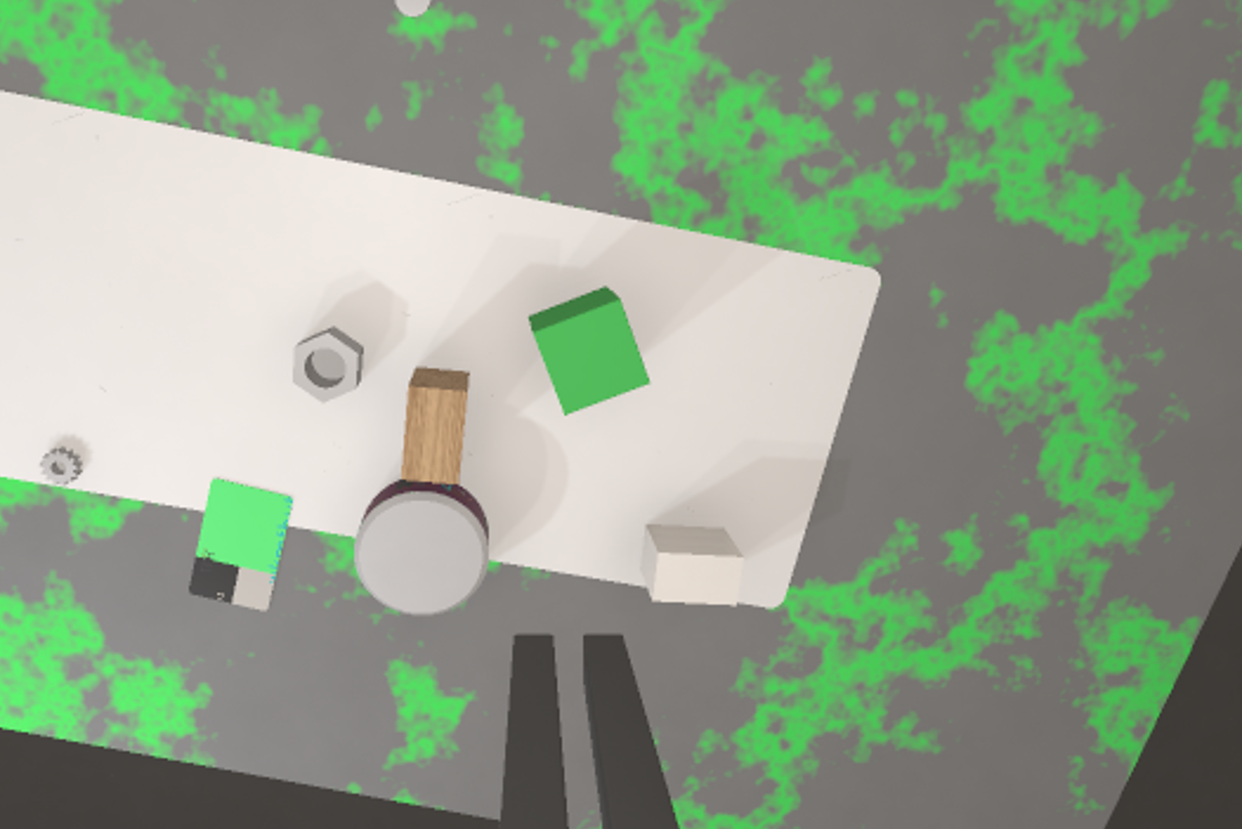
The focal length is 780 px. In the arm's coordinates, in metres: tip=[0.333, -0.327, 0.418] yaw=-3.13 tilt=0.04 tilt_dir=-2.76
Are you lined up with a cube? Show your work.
Cube: pixel (589, 350)
Spot straight below the gripper: (515, 336)
Error right in the picture: about 0.040 m
Error up in the picture: about 0.002 m
Picture right, in the arm's axes = (cos(yaw), sin(yaw)) = (cos(-3.13), sin(-3.13)) = (-1.000, -0.012)
Picture up, in the arm's axes = (-sin(yaw), cos(yaw)) = (0.012, -1.000)
Move = error right * picture right + error up * picture up = 0.040 * (-1.000, -0.012) + 0.002 * (0.012, -1.000) = (-0.040, -0.002) m
Target = tip + move = (0.333, -0.327) + (-0.040, -0.002) = (0.293, -0.329) m
Length of the move = sqrt((-0.040)^2 + (-0.002)^2) = 0.040 m
Lined up (within 0.02 m)? 0.040 >= 0.02, so no
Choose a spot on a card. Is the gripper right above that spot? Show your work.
Card: pixel (239, 544)
Spot straight below the gripper: (515, 336)
Error right in the picture: about -0.186 m
Error up in the picture: about -0.138 m
Picture right, in the arm's axes = (cos(yaw), sin(yaw)) = (cos(-3.13), sin(-3.13)) = (-1.000, -0.012)
Picture up, in the arm's axes = (-sin(yaw), cos(yaw)) = (0.012, -1.000)
Move = error right * picture right + error up * picture up = -0.186 * (-1.000, -0.012) + (-0.138) * (0.012, -1.000) = (0.184, 0.140) m
Target = tip + move = (0.333, -0.327) + (0.184, 0.140) = (0.517, -0.187) m
Length of the move = sqrt(0.184^2 + 0.140^2) = 0.231 m
Lined up (within 0.02 m)? 0.231 >= 0.02, so no
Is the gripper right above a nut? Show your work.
Nut: pixel (317, 381)
Spot straight below the gripper: (515, 336)
Error right in the picture: about -0.123 m
Error up in the picture: about -0.024 m
Picture right, in the arm's axes = (cos(yaw), sin(yaw)) = (cos(-3.13), sin(-3.13)) = (-1.000, -0.012)
Picture up, in the arm's axes = (-sin(yaw), cos(yaw)) = (0.012, -1.000)
Move = error right * picture right + error up * picture up = -0.123 * (-1.000, -0.012) + (-0.024) * (0.012, -1.000) = (0.123, 0.025) m
Target = tip + move = (0.333, -0.327) + (0.123, 0.025) = (0.456, -0.302) m
Length of the move = sqrt(0.123^2 + 0.025^2) = 0.126 m
Lined up (within 0.02 m)? 0.126 >= 0.02, so no
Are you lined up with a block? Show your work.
Block: pixel (435, 426)
Spot straight below the gripper: (515, 336)
Error right in the picture: about -0.049 m
Error up in the picture: about -0.043 m
Picture right, in the arm's axes = (cos(yaw), sin(yaw)) = (cos(-3.13), sin(-3.13)) = (-1.000, -0.012)
Picture up, in the arm's axes = (-sin(yaw), cos(yaw)) = (0.012, -1.000)
Move = error right * picture right + error up * picture up = -0.049 * (-1.000, -0.012) + (-0.043) * (0.012, -1.000) = (0.048, 0.044) m
Target = tip + move = (0.333, -0.327) + (0.048, 0.044) = (0.381, -0.283) m
Length of the move = sqrt(0.048^2 + 0.044^2) = 0.065 m
Lined up (within 0.02 m)? 0.065 >= 0.02, so no
